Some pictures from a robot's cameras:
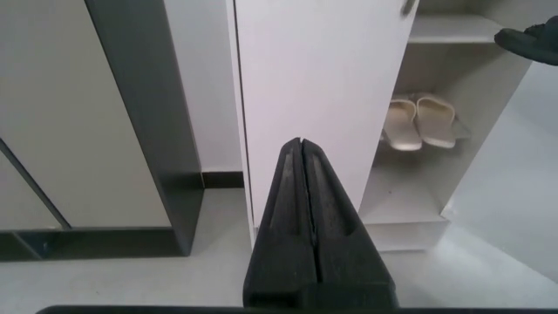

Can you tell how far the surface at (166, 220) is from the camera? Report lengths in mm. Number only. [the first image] 640
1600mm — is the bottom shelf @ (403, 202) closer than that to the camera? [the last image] Yes
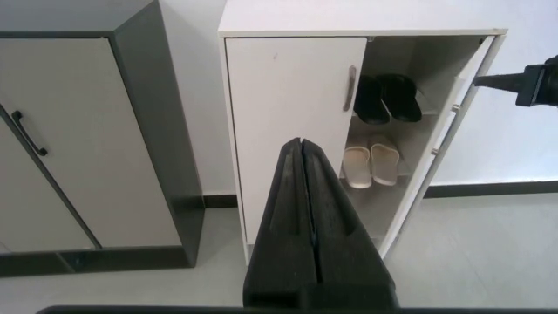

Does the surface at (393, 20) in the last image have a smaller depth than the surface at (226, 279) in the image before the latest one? Yes
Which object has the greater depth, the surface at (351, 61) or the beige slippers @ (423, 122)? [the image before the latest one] beige slippers @ (423, 122)
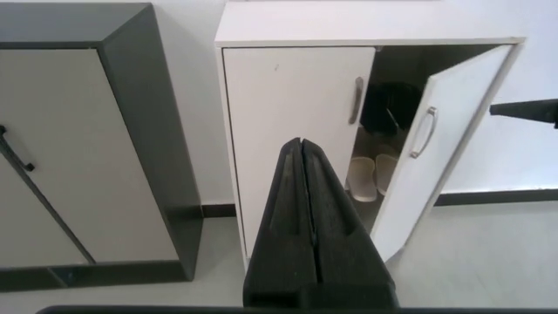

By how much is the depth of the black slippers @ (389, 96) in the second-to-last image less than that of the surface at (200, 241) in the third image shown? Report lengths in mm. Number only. 324
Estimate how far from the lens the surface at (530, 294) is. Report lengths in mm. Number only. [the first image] 716
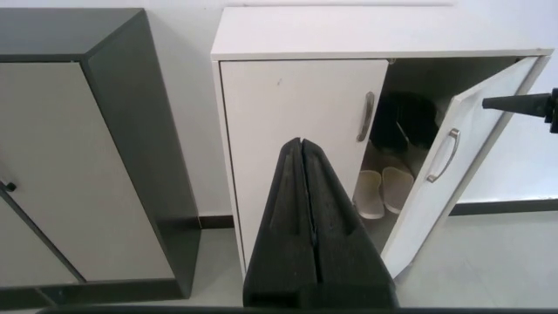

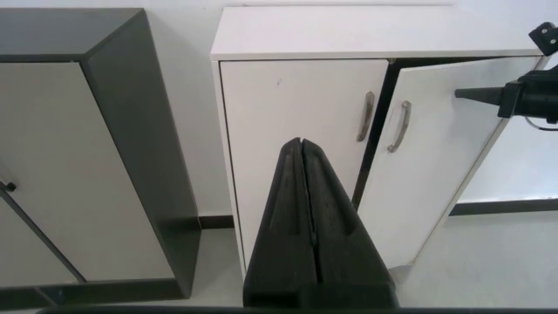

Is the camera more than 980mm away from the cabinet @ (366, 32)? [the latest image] No
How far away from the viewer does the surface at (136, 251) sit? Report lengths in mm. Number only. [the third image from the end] 767
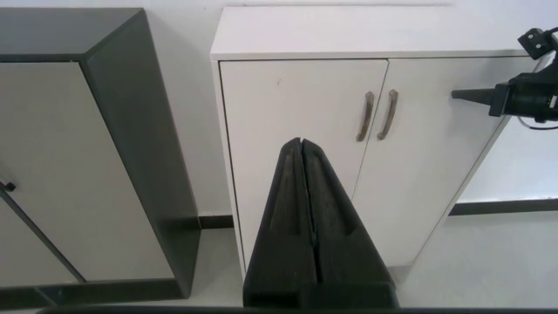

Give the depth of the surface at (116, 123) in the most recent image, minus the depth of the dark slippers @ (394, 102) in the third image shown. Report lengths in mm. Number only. -214
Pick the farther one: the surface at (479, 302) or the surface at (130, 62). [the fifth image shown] surface at (479, 302)
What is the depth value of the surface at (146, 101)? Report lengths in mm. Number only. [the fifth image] 572
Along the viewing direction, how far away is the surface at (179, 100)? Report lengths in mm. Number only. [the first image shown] 691
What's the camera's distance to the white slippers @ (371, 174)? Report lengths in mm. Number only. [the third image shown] 775
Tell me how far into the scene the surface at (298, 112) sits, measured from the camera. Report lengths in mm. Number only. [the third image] 505
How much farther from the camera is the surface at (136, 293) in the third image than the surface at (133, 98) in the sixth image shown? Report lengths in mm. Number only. 370
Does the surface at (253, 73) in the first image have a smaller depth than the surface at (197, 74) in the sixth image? Yes
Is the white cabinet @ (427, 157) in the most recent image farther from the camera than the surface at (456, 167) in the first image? No
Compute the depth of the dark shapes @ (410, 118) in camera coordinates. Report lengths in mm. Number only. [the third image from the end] 615
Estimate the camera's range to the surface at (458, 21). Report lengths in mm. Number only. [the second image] 520
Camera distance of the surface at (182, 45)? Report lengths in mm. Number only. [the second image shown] 733
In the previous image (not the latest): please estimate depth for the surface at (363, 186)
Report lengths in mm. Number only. 568
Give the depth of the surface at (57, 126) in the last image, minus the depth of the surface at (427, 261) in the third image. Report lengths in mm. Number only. -545
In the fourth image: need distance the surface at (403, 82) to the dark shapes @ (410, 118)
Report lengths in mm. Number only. 114
